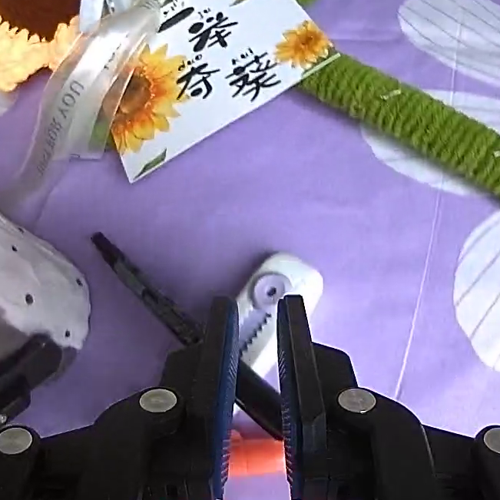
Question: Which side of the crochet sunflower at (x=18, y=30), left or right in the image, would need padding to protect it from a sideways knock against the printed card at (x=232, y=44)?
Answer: right

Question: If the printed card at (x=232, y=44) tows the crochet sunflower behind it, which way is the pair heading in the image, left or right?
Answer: right

